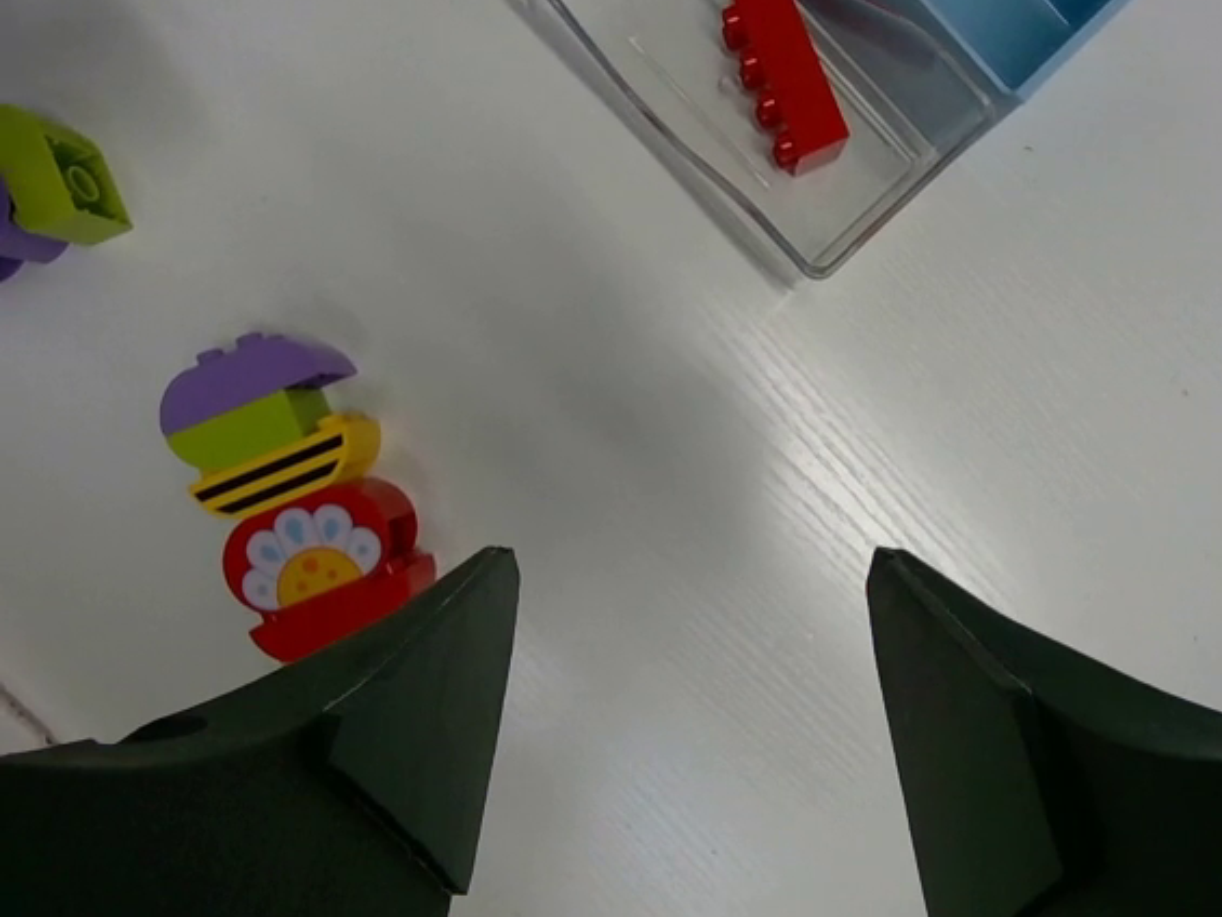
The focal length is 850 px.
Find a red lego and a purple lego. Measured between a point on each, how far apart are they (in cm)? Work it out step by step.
Red lego: at (762, 22), depth ≈ 29.3 cm
Purple lego: at (262, 366), depth ≈ 30.3 cm
Gap across the image ≈ 21.4 cm
Depth gap = 30.3 - 29.3 = 1.0 cm
Straight-line distance = √(gap across the image² + depth gap²) = √(21.4² + 1.0²) = 21.4 cm
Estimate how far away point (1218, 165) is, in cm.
33.0
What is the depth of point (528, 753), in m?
0.342
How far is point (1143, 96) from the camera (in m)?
0.328
